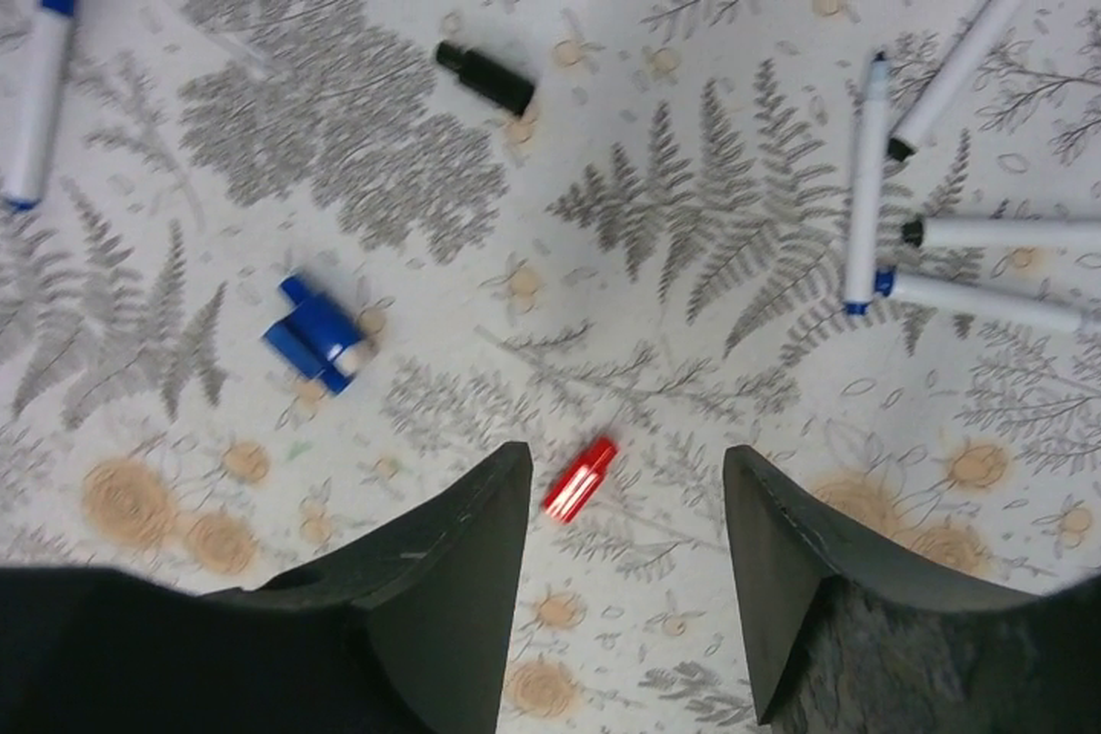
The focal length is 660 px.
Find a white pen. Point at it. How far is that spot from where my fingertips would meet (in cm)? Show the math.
Where the fingertips would meet: pixel (626, 456), depth ≈ 14.9 cm
White pen: pixel (873, 126), depth ≈ 21.8 cm
Ahead = object depth - fingertip depth = 21.8 - 14.9 = 6.9 cm
Right of the fingertips ≈ 8.1 cm
Down from the fingertips ≈ -10.1 cm
Total distance = sqrt(ahead^2 + right^2 + down^2) = sqrt(6.9^2 + 8.1^2 + (-10.1)^2) = 14.7 cm
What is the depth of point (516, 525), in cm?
12.7
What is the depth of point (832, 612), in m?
0.067
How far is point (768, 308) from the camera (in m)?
0.239
